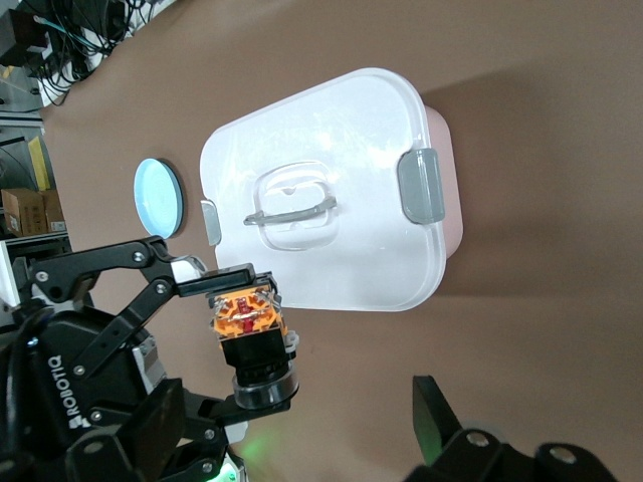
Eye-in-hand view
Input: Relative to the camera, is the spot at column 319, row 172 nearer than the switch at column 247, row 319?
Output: no
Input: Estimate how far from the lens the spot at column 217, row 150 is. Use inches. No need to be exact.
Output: around 20 inches
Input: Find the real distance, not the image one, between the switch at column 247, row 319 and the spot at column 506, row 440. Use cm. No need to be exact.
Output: around 45 centimetres
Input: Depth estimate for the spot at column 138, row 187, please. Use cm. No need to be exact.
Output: around 92 centimetres
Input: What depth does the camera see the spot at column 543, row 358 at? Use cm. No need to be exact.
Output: around 45 centimetres
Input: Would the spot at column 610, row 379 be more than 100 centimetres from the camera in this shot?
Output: no
